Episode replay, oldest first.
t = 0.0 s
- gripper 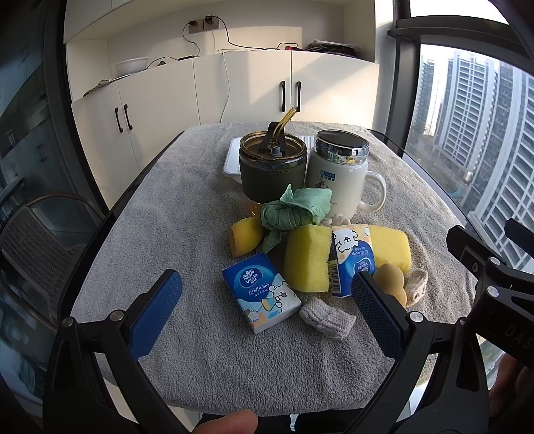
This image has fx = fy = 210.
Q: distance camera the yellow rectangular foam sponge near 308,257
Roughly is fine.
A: The yellow rectangular foam sponge near 308,257 is at a depth of 19 centimetres.
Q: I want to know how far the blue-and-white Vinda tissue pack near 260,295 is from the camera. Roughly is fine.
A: From the viewpoint of this photo, the blue-and-white Vinda tissue pack near 260,295 is 18 centimetres away.
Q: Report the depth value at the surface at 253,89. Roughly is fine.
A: From the lens, the surface at 253,89 is about 70 centimetres away.
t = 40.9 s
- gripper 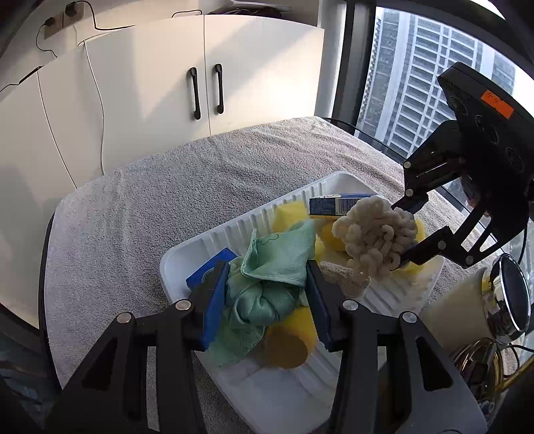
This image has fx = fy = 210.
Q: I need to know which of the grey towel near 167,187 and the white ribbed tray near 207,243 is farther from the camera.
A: Of the grey towel near 167,187 and the white ribbed tray near 207,243, the one farther from the camera is the grey towel.
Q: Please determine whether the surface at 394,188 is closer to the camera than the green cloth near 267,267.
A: no
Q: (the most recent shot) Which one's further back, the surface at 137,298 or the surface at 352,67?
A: Comparing the surface at 352,67 and the surface at 137,298, the more distant object is the surface at 352,67.
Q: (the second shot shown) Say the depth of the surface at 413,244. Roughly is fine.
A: The distance from the camera to the surface at 413,244 is 13 centimetres.
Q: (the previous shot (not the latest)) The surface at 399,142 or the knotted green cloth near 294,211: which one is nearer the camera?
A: Comparing the surface at 399,142 and the knotted green cloth near 294,211, the smaller distance from the camera belongs to the knotted green cloth near 294,211.
